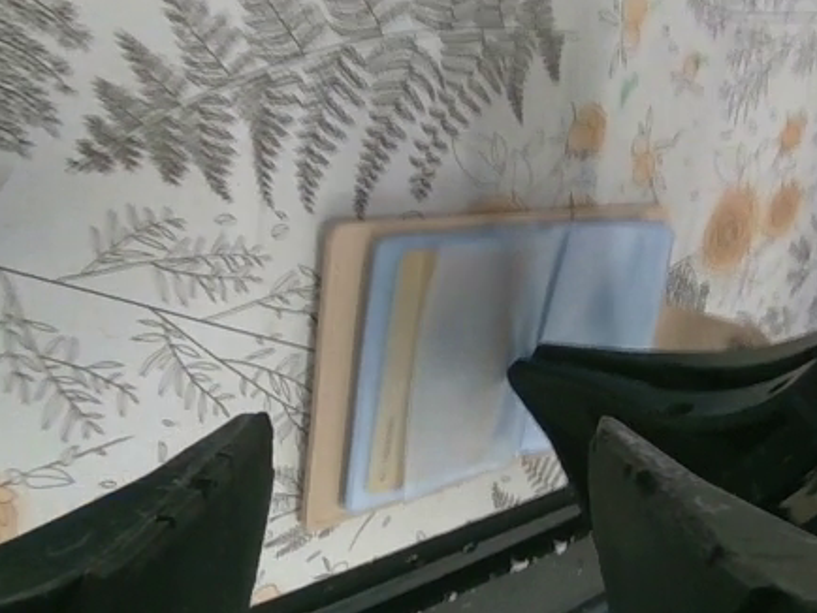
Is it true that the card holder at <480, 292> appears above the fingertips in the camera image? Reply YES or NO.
YES
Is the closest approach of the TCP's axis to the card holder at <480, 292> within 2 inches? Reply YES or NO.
NO
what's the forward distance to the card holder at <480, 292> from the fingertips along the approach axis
4.0 inches
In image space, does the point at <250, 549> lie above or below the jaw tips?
below
